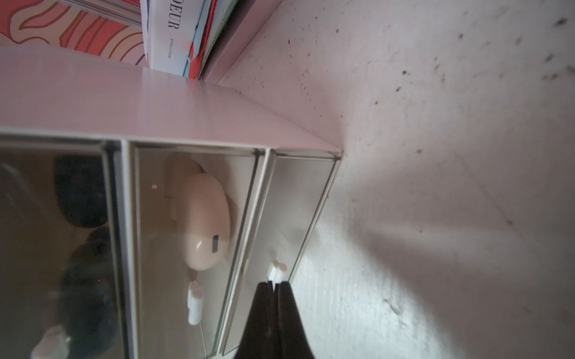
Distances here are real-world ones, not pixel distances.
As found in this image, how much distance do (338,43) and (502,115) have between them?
0.079 metres

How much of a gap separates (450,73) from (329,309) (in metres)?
0.128

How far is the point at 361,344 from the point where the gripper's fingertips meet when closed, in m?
0.057

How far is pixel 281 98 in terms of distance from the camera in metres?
0.154

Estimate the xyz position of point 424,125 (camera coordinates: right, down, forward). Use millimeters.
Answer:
(59, -20, 81)

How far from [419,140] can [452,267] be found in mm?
47

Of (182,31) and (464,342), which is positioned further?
(182,31)

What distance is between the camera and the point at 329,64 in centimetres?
11.7

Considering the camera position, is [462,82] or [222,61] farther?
[222,61]

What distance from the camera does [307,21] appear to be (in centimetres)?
13.0

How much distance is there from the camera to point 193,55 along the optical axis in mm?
237

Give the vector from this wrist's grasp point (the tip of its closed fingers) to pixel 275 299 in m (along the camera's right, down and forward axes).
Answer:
(-0.002, -0.005, -0.013)

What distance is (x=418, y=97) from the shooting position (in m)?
0.082

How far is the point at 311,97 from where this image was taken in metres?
0.130

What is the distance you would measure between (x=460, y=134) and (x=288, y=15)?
132 mm

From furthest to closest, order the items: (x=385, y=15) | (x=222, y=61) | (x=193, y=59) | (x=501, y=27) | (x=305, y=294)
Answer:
(x=193, y=59), (x=222, y=61), (x=305, y=294), (x=385, y=15), (x=501, y=27)

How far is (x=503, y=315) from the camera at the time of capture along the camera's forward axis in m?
0.067

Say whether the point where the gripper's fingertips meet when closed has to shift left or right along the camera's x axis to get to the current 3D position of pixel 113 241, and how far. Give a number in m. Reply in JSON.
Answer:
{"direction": "left", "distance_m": 0.054}

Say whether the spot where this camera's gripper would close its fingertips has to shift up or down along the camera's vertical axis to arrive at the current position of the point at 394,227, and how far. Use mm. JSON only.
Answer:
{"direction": "up", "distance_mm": 30}

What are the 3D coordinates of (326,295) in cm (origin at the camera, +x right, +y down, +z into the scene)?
(3.1, 6.9, 12.8)

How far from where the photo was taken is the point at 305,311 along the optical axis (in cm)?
14.4

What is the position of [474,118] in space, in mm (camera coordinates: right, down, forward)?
(68, -20, 70)

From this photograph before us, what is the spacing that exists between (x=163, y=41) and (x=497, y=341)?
1.097ft

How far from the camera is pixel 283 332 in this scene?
64mm

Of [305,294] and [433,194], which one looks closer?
[433,194]

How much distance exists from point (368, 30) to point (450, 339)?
129 millimetres

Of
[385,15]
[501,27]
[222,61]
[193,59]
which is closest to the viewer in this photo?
[501,27]
